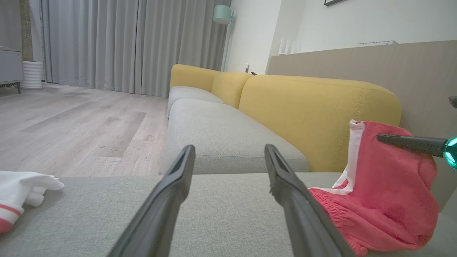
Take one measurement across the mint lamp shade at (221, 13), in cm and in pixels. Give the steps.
True span: about 29.5 cm
Endpoints: (213, 13), (231, 15)
Apparent span = sqrt((231 - 213)^2 + (15 - 13)^2) = 18 px
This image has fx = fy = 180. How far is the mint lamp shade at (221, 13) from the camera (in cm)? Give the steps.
Depth = focal length * true span / apparent span = 180 * 29.5 / 18 = 295.0 cm
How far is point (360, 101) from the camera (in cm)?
63.3
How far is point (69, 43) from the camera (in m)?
2.703
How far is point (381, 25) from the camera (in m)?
1.035
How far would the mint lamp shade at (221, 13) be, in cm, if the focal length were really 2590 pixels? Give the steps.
Depth = focal length * true span / apparent span = 2590 * 29.5 / 18 = 4244.7 cm
